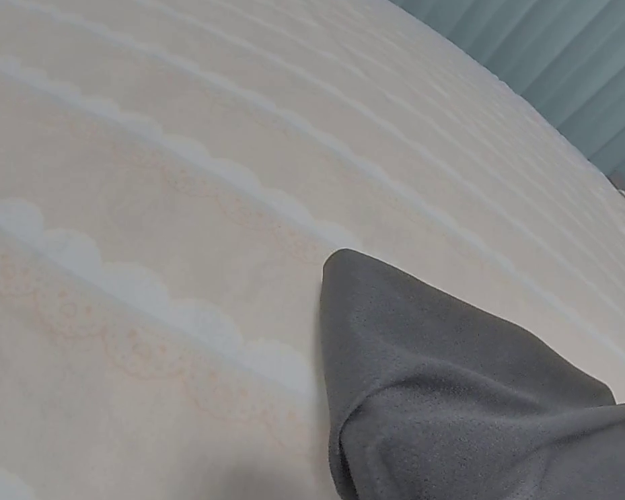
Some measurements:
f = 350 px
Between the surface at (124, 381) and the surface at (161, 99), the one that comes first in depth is the surface at (124, 381).
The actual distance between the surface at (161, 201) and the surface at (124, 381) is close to 3.0in.
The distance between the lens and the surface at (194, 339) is 4.5in.
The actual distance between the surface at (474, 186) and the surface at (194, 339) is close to 10.4in.
